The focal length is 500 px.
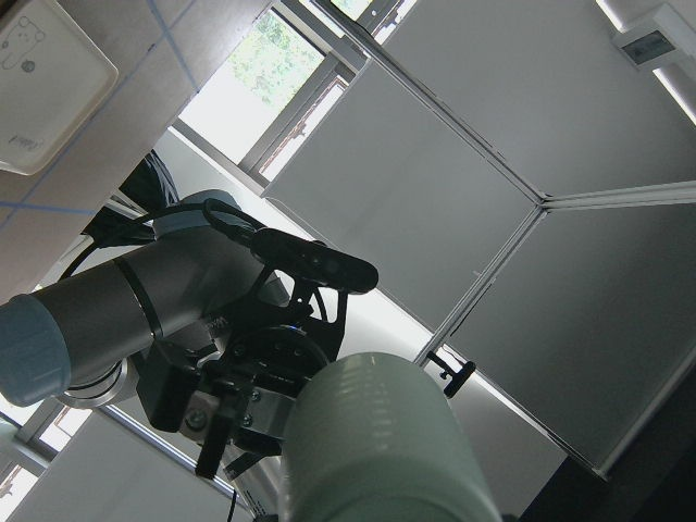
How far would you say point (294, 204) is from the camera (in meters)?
2.296

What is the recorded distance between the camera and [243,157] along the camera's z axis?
2.642 meters

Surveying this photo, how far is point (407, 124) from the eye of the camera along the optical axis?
7.566 ft

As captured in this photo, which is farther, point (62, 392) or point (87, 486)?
point (87, 486)

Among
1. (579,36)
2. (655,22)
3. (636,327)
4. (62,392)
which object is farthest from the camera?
(636,327)

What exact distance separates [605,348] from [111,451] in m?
2.317

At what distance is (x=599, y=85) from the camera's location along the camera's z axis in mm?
2431

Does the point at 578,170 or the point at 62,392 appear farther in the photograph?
the point at 578,170

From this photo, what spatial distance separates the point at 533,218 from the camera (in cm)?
140.8

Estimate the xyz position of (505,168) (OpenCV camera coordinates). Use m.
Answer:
(0.433, -0.263, 1.392)

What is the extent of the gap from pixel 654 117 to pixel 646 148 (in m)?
0.152

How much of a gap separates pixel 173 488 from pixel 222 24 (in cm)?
127.3

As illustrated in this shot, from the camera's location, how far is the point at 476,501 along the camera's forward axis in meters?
0.117

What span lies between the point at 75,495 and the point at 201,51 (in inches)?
50.69

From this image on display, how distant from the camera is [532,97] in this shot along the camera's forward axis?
2397 millimetres

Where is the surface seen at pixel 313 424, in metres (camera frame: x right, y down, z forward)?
(-0.010, 0.049, 0.153)

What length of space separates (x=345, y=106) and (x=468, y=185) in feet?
2.221

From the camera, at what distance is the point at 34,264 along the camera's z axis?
1134 mm

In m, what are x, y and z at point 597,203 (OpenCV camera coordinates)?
(0.584, -0.139, 1.181)

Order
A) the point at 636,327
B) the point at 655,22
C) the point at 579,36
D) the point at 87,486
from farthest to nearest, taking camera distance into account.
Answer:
1. the point at 636,327
2. the point at 579,36
3. the point at 655,22
4. the point at 87,486

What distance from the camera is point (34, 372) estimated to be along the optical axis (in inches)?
13.90

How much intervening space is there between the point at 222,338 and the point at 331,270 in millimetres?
133

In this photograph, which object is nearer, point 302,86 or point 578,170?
point 578,170
